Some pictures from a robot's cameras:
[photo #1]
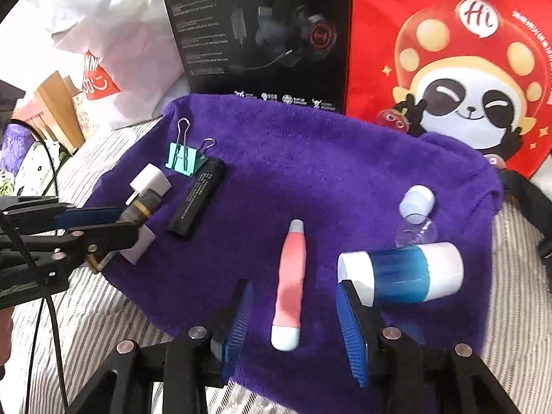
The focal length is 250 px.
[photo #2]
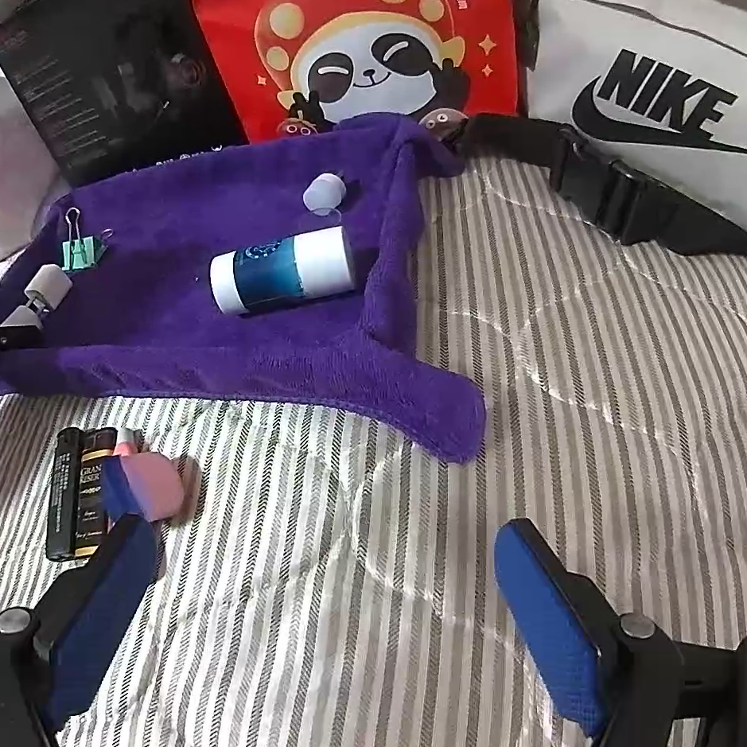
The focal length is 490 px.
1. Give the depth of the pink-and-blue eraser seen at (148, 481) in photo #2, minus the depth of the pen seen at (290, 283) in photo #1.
6.0cm
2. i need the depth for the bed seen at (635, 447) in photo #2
approximately 18.1cm
